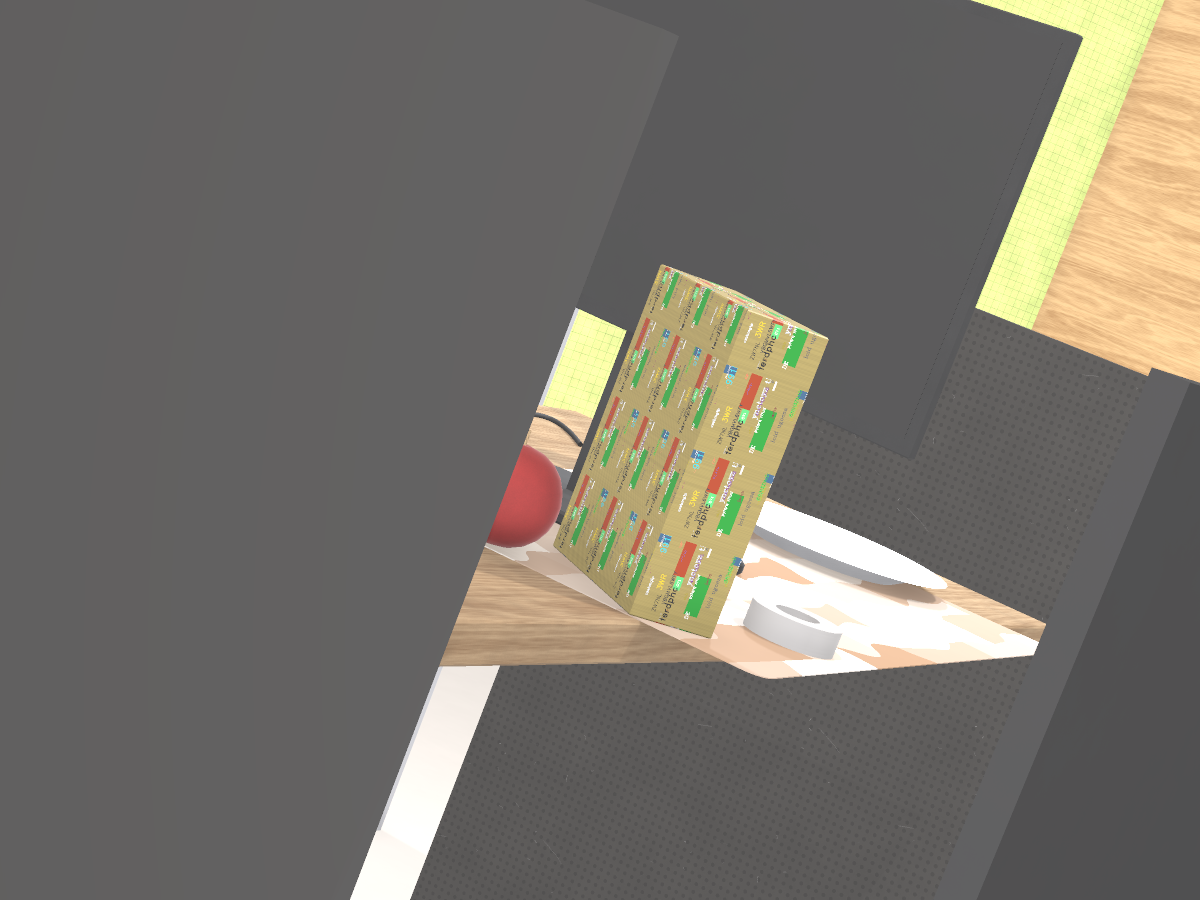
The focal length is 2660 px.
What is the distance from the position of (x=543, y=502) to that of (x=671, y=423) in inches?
3.82

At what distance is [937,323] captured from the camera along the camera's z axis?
1.845m

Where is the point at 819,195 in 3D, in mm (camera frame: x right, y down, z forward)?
(158, -183, 1919)

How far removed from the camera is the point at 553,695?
8.918 feet

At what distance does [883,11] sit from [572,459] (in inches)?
21.77

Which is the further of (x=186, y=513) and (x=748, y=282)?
(x=748, y=282)

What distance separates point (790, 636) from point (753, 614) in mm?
32

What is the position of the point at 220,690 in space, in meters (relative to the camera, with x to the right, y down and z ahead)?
(-0.214, 0.136, 1.502)

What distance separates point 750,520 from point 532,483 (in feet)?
0.466

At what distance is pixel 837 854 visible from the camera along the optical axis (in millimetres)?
2564

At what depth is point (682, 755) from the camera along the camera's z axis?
264.7 centimetres

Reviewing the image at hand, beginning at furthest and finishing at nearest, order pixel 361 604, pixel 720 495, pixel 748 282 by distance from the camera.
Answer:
pixel 748 282
pixel 720 495
pixel 361 604

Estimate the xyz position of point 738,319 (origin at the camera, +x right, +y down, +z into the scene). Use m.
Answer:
(0.087, -0.082, 1.665)

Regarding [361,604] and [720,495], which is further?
[720,495]

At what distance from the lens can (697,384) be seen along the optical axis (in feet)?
5.549

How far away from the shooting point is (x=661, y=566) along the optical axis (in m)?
1.682

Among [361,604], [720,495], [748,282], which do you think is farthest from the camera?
[748,282]

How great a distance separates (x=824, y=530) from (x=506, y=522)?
71.0cm

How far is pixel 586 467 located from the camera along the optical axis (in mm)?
1812

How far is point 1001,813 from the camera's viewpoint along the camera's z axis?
4.217 ft

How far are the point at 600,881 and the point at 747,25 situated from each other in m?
1.033

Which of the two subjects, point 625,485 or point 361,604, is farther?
point 625,485

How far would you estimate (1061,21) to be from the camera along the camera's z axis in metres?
6.276
